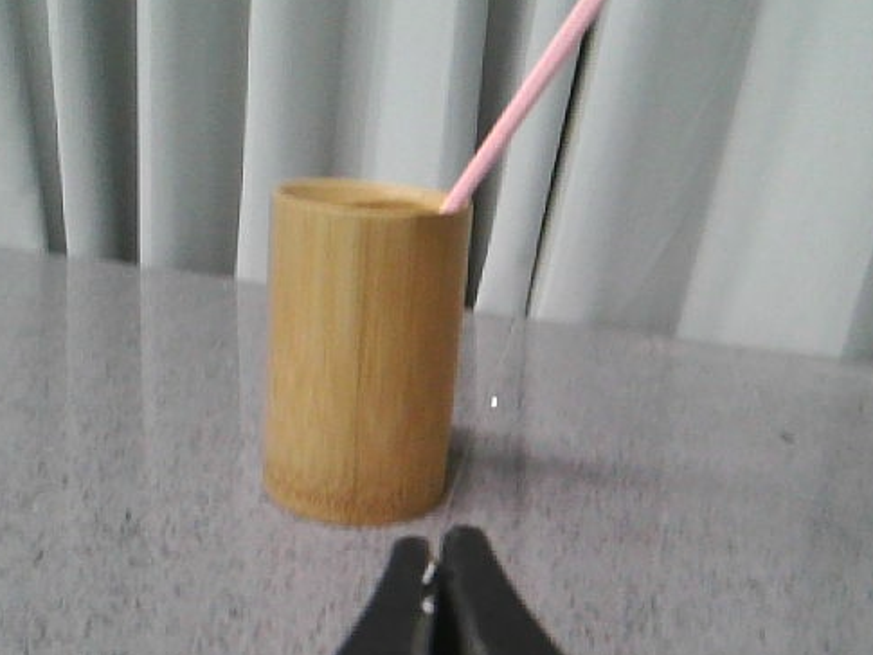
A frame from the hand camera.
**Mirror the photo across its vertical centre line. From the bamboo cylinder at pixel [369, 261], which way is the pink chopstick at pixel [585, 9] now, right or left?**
Left

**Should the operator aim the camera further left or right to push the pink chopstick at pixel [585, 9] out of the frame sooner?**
Left

